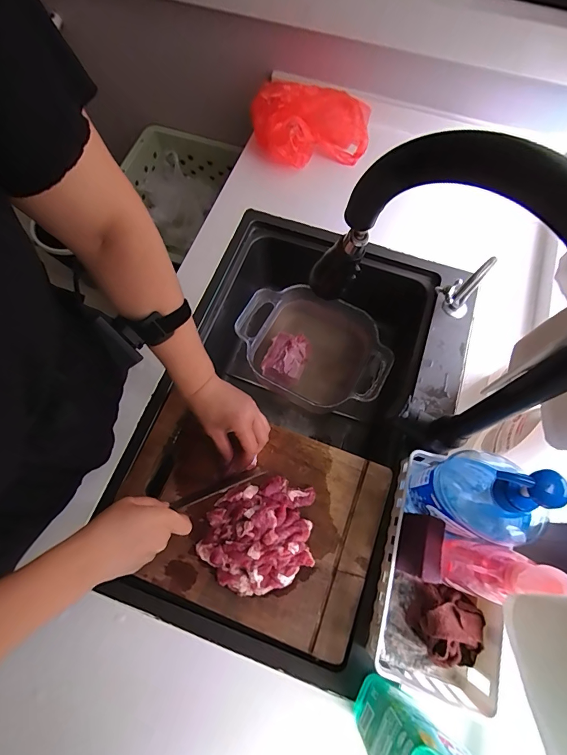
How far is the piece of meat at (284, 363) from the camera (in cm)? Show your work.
Edge pixels: (301, 334), (278, 385)
Actual size ≈ 11.8 cm
Apparent size = √((301 − 278)² + (385 − 334)²) = 56 px
Focal length ≈ 370 px
Distance = focal length × actual size ÷ apparent size = 370 × 11.8 ÷ 56 = 78.0 cm
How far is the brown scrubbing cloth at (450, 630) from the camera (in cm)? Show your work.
Edge pixels: (445, 585), (445, 668)
Actual size ≈ 9.8 cm
Apparent size = 668 − 585 = 83 px
Distance = focal length × actual size ÷ apparent size = 370 × 9.8 ÷ 83 = 43.7 cm
